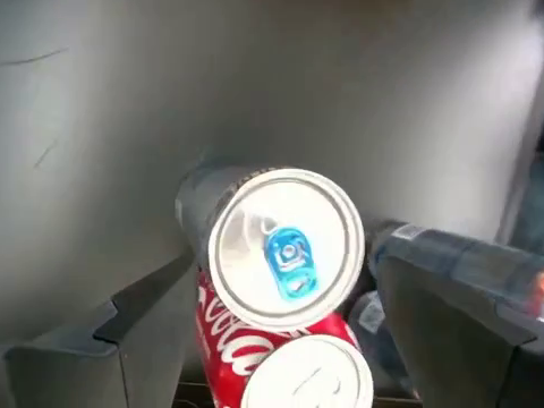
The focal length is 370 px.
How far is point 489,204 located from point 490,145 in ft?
0.163

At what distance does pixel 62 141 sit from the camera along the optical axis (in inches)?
8.24

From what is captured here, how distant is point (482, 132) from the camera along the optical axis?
0.307 meters

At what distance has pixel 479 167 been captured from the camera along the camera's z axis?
0.311 meters

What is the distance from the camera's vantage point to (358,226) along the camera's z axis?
0.402 ft

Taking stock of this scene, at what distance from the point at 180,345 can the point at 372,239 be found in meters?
0.219

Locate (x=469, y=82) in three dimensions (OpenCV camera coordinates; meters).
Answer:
(0.156, -0.096, 0.297)

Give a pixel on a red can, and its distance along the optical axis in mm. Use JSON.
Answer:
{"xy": [273, 347], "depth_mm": 130}

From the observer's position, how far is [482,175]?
313mm

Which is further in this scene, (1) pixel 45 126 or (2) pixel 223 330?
(1) pixel 45 126

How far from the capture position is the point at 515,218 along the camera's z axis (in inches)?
13.10

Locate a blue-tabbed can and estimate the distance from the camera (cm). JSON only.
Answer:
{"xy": [285, 252], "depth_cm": 11.6}

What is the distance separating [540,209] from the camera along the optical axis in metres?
0.339

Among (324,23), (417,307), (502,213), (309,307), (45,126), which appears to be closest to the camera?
(417,307)

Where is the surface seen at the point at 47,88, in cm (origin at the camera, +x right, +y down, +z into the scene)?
(-12.9, -6.6, 20.4)

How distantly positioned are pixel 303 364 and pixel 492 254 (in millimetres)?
138

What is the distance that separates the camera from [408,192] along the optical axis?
291 mm

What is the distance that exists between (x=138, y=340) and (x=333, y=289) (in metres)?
0.074

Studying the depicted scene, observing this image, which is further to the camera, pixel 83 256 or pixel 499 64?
pixel 499 64
